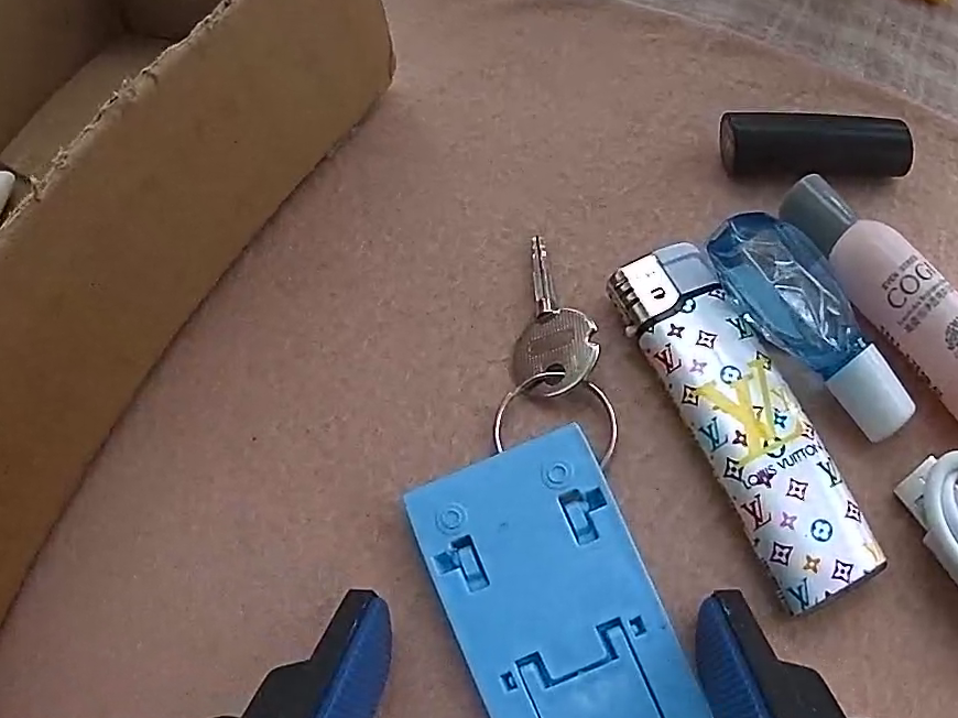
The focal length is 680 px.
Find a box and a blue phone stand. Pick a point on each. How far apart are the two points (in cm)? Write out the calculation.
Box: at (21, 348), depth ≈ 10.3 cm
Blue phone stand: at (564, 634), depth ≈ 11.7 cm
Difference in the image plane ≈ 11.7 cm
Depth difference = 11.7 - 10.3 = 1.4 cm
Straight-line distance = √(difference in the image plane² + depth difference²) = √(11.7² + 1.4²) = 11.8 cm
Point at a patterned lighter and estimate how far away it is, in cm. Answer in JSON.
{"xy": [746, 441], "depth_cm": 12.6}
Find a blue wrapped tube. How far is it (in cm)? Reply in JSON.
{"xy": [802, 318], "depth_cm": 12.4}
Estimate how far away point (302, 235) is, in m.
0.164
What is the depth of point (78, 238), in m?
0.105
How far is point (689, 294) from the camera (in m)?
0.139
